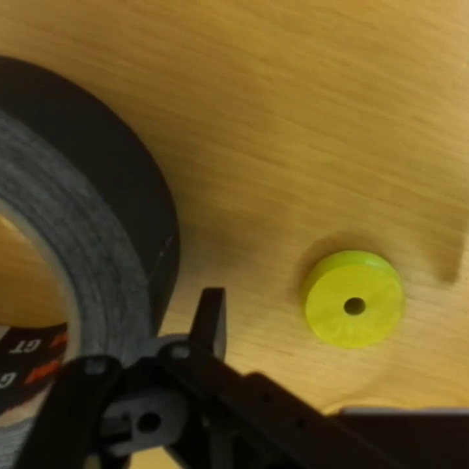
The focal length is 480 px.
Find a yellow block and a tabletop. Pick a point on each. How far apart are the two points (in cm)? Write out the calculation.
Yellow block: pixel (335, 292), depth ≈ 16.6 cm
Tabletop: pixel (264, 105), depth ≈ 15.0 cm
Offset in the image plane ≈ 6.6 cm
Depth offset = 16.6 - 15.0 = 1.6 cm
Straight-line distance = sqrt(offset in the image plane^2 + depth offset^2) = sqrt(6.6^2 + 1.6^2) = 6.8 cm
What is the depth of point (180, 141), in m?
0.15
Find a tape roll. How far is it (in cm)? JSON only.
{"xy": [100, 260], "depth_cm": 11.8}
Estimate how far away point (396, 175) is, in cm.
15.9
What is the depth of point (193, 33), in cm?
14.1
